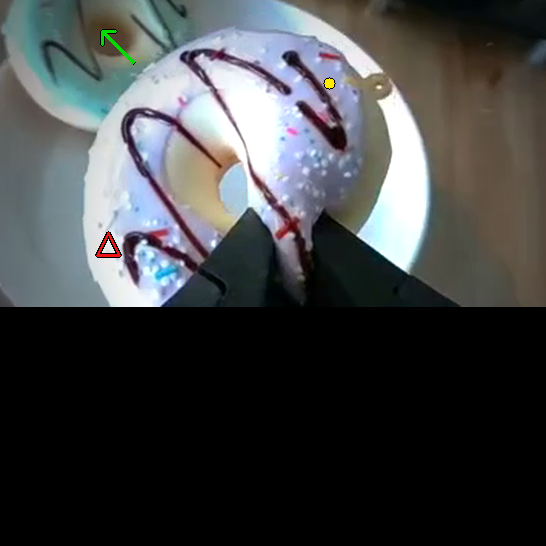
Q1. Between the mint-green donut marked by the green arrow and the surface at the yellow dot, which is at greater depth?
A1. Probably the mint-green donut marked by the green arrow.

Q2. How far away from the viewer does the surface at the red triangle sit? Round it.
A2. The depth is 11 cm.

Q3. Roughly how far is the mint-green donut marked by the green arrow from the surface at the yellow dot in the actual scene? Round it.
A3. Roughly 16 cm in a straight line.

